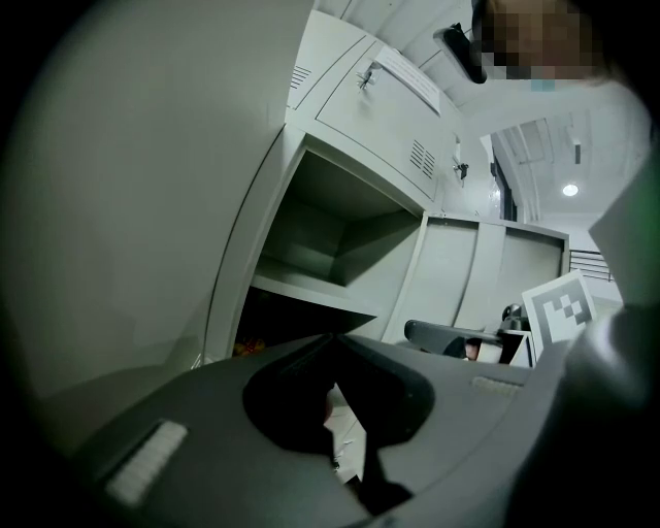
does the spot at pixel (254,188) sit closer to the lens than the shelf @ (308,293) does
Return a boolean. -> true
Tell me the distance between the camera and the spot at pixel (433,194). Answer in centimeters. A rough figure will do. Write numbers in words. -> twenty-six centimetres
Depth-wise, which is further back, the spot at pixel (370,226) or the spot at pixel (384,307)? -> the spot at pixel (370,226)
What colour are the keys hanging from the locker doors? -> The keys look dark, almost black.
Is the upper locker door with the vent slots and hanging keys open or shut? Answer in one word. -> Shut
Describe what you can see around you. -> You are facing a bank of pale metal lockers, with vented doors and keys hanging from the locks. Your dark gripper jaws are in the foreground, and a card with a black-and-white checkered marker is off to the right. A person with a pixelated face is at the top, and a bright ceiling light shines in the background.
Could you estimate how much farther the spot at pixel (443,297) is from the camera than the spot at pixel (227,158)? Answer in centimeters. A rough figure will do. Write numbers in words. -> eleven centimetres
